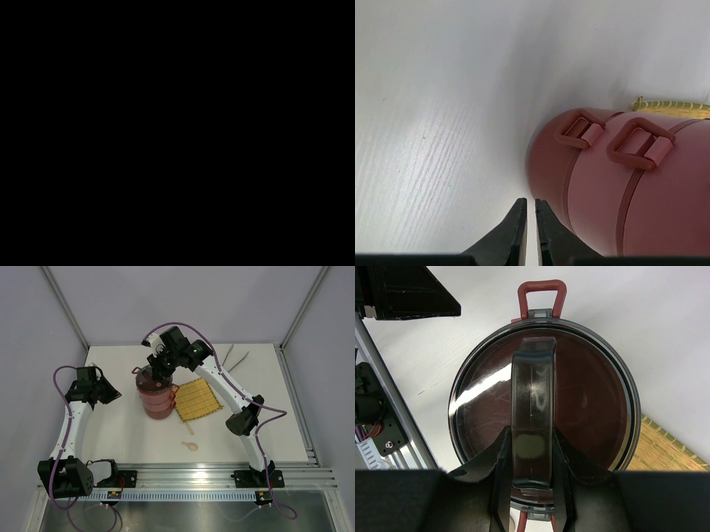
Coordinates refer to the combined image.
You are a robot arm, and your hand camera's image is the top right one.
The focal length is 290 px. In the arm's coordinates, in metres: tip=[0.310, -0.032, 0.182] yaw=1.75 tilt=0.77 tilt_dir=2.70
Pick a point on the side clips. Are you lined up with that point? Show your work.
Side clips: pixel (639, 142)
Where the gripper would land if lowered vertically: (450, 148)
Error right in the image ≈ 0.088 m
Error up in the image ≈ 0.026 m
Image right, in the arm's axes = (cos(yaw), sin(yaw)) = (cos(1.75), sin(1.75)) = (-0.178, 0.984)
Image up, in the arm's axes = (-sin(yaw), cos(yaw)) = (-0.984, -0.178)
Move = error right · image right + error up · image up = 0.088 · (-0.178, 0.984) + 0.026 · (-0.984, -0.178) = (-0.041, 0.082) m
Target = tip + move = (0.310, -0.032) + (-0.041, 0.082) = (0.269, 0.050) m
Distance to move = √((-0.041)² + 0.082²) = 0.092 m
Lined up (within 0.02 m)? 0.092 ≥ 0.02, so no
